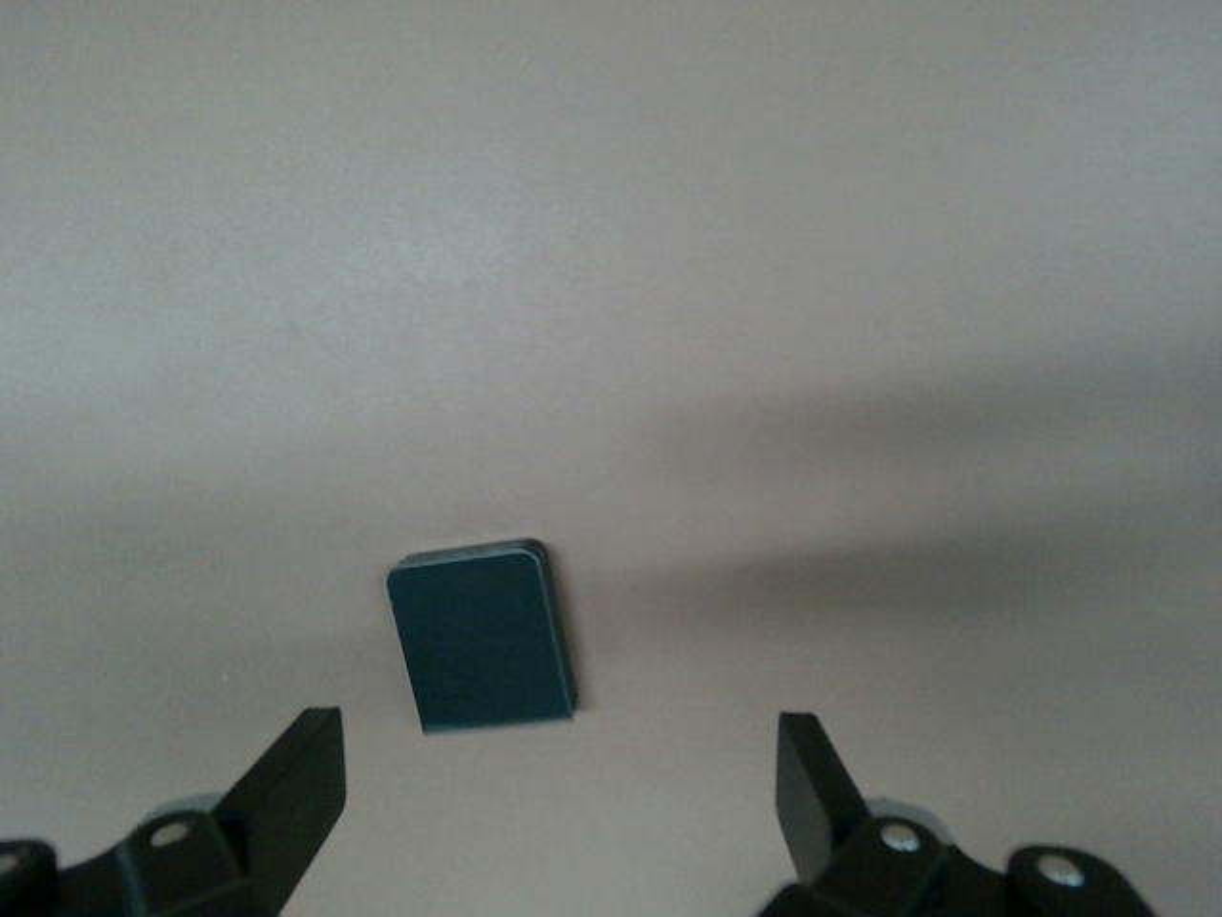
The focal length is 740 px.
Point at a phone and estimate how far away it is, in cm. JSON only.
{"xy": [482, 640], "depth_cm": 32.8}
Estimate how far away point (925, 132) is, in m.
0.284
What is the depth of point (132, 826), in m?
0.388
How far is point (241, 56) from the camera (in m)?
0.308
